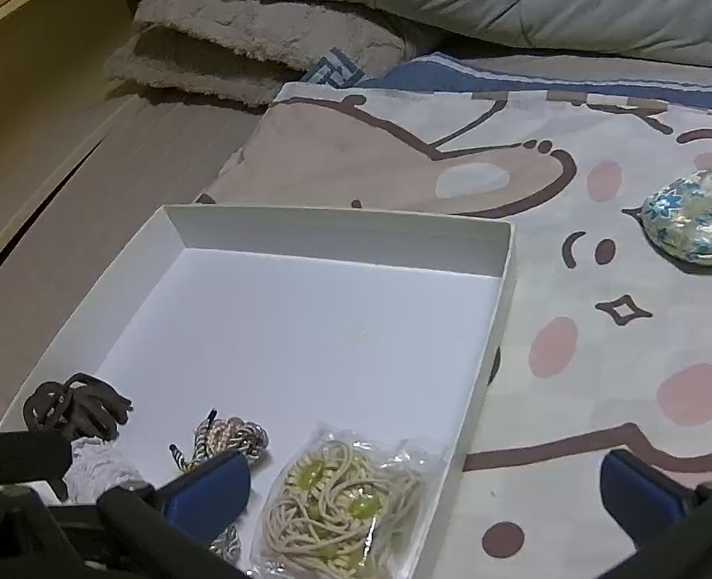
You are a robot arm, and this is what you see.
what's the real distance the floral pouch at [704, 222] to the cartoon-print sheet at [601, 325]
10.5 centimetres
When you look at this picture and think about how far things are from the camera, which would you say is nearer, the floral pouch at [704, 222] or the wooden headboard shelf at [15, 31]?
the floral pouch
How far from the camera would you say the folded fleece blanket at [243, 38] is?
65.0 centimetres
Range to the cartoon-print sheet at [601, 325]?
30.8 centimetres
